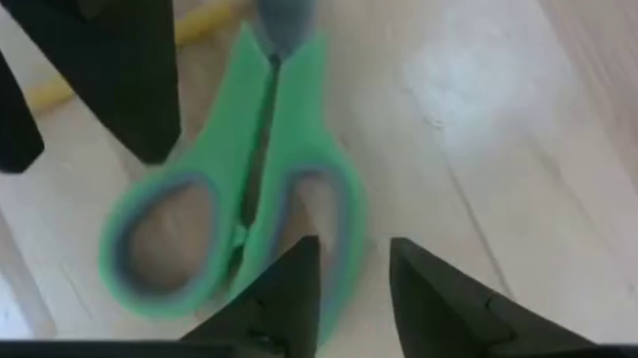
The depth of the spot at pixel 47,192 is 13.6cm.
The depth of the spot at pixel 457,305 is 7.0cm.
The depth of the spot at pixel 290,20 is 12.9cm.
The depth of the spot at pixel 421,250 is 9.8cm.
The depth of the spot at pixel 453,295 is 7.4cm.
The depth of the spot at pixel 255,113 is 12.7cm.
